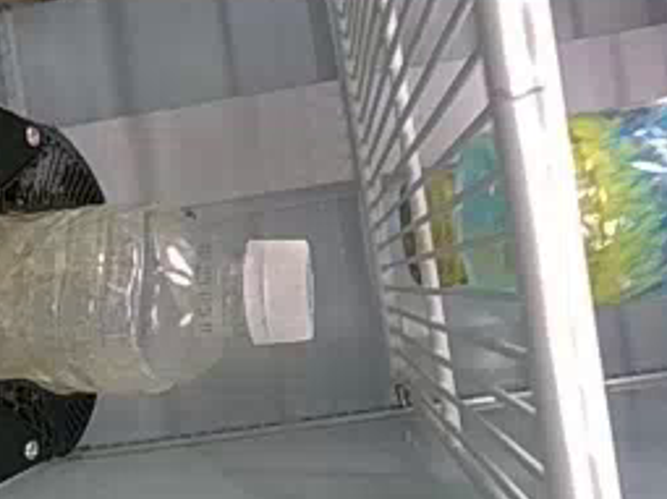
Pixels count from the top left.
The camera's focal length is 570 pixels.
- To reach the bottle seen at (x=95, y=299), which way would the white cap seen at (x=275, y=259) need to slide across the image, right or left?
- Left.
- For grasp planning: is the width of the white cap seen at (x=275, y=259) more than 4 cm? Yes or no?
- No.
